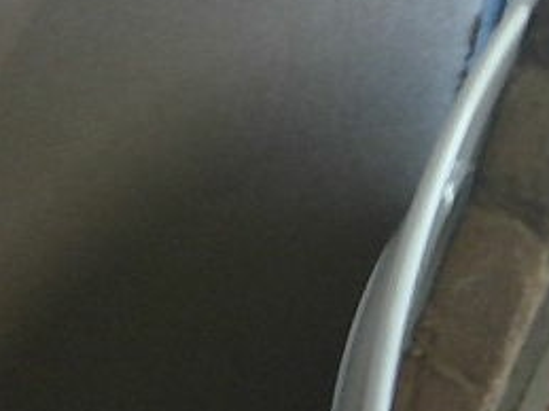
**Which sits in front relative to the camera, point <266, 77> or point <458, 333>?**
point <458, 333>

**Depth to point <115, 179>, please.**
around 17.9 cm

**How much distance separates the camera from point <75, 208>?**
around 17.5 cm

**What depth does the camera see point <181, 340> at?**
around 19.4 cm

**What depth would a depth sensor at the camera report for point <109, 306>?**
around 18.3 cm

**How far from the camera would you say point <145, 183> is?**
around 18.3 cm

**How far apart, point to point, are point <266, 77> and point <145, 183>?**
around 3.3 cm

